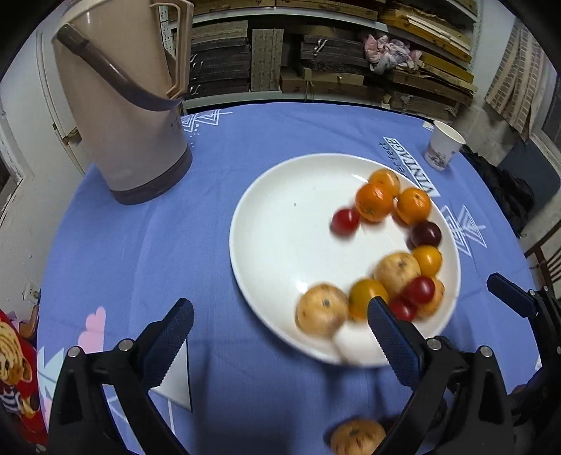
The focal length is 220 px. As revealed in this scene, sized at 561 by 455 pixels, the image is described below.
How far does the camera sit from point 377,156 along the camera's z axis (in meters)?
0.336

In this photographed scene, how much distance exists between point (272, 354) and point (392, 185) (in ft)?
0.759

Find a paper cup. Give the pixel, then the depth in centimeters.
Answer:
(444,145), 29.2 centimeters

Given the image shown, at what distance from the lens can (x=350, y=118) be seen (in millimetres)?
411

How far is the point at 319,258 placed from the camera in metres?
0.222

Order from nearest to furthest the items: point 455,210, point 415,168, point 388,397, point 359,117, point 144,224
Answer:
point 388,397 < point 144,224 < point 455,210 < point 415,168 < point 359,117

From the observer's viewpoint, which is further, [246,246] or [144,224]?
[144,224]

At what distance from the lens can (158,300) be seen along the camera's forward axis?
19.6 centimetres

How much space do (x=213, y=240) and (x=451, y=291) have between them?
10.65 inches

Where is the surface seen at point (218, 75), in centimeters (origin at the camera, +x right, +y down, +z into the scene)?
(-34.3, -89.2, 89.4)

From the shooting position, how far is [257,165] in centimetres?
31.1

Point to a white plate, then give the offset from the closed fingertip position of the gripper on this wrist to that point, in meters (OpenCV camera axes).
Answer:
(298,245), offset (0.018, -0.027, 0.100)

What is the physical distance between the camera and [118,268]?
0.211 metres

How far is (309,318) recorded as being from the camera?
0.156 m

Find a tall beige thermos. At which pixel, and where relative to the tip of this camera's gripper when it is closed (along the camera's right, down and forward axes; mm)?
(130, 105), offset (-169, -183, 31)

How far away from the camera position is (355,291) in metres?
0.168

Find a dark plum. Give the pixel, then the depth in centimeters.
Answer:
(426,234), 20.0 centimeters

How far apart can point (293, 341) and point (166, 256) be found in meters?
0.171

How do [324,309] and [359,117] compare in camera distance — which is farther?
[359,117]

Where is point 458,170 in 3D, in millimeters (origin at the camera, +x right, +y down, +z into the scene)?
(394, -152, 344)

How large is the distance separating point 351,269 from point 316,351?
0.100 metres
